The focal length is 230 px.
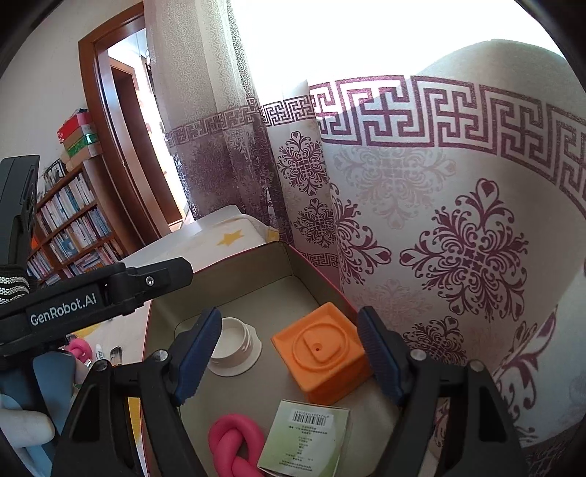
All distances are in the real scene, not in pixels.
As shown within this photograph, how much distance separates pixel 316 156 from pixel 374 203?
1.008ft

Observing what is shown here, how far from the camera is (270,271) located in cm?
27.6

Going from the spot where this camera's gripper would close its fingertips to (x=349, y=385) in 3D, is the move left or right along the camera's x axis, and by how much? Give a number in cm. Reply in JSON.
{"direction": "right", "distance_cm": 4.2}

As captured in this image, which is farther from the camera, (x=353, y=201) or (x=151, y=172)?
(x=151, y=172)

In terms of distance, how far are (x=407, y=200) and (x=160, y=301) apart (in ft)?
0.88

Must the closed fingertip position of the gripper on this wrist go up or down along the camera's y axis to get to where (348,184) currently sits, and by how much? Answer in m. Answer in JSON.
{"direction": "up", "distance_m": 0.088}

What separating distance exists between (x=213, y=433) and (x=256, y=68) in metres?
0.55

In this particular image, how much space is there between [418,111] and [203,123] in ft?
1.66

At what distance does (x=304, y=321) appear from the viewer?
15.8 cm

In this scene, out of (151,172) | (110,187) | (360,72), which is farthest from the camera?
(151,172)

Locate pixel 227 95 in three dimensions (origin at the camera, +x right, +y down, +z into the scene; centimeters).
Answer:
(-14.2, -35.9, 42.0)

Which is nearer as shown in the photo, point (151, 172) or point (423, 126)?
point (423, 126)

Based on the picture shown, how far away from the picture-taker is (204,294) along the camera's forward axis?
25.7 centimetres

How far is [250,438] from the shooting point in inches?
4.61

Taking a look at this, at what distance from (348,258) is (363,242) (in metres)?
0.03

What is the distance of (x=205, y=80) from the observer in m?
0.40

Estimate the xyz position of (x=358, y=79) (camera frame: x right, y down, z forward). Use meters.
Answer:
(0.044, -0.108, 0.107)

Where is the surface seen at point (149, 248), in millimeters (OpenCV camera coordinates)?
(-374, -4, 521)

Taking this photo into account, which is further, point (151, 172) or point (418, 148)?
point (151, 172)

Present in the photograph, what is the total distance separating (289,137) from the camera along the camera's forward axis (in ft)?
1.33

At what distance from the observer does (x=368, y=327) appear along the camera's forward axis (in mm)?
95

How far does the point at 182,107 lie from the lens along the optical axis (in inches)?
16.07

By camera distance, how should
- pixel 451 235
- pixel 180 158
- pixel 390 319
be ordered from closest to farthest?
1. pixel 451 235
2. pixel 390 319
3. pixel 180 158

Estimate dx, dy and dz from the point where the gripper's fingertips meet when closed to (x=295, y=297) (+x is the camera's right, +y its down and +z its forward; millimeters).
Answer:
(7, 17, 125)

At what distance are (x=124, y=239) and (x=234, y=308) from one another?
4.524ft

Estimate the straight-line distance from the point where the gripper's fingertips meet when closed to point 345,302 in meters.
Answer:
0.05

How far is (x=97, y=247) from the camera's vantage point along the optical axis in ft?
3.80
